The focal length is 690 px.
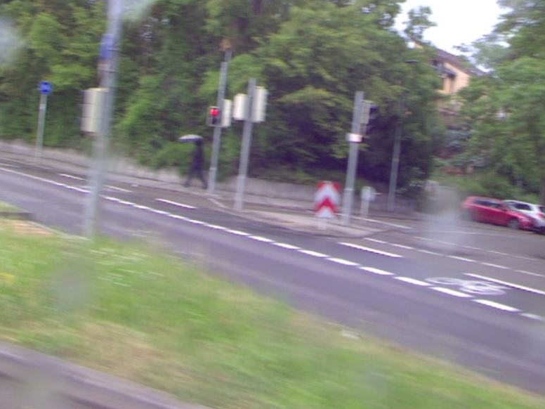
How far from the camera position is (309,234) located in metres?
14.8

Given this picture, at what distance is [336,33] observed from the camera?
76.8 ft

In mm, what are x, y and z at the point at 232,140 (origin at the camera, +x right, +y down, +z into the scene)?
(-1399, -2252, 25118)

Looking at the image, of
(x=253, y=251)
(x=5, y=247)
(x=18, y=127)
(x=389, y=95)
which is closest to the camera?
(x=5, y=247)

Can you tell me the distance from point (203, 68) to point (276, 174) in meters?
5.14

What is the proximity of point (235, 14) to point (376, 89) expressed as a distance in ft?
19.1

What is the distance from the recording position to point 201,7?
26184 millimetres

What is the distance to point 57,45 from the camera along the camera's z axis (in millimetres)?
28076

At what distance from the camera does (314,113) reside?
82.6ft

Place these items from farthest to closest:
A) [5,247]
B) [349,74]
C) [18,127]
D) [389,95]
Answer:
[18,127]
[349,74]
[389,95]
[5,247]

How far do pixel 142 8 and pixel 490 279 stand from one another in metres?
18.4

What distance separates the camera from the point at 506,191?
4520 centimetres

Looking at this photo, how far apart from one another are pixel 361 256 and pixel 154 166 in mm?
14686

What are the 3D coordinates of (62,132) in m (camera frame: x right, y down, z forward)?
(-8.58, -2.87, 28.96)

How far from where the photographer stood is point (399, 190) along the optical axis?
2905 centimetres

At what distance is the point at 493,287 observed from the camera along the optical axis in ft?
34.2

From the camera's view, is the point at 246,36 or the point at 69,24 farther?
the point at 69,24

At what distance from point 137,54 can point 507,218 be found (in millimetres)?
19654

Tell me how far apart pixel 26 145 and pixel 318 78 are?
14.3 m

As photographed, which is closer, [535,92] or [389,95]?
[535,92]

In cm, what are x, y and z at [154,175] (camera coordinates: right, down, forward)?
(-425, -104, 2542)

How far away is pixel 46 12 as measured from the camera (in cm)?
2895

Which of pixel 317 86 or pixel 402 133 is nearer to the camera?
pixel 317 86
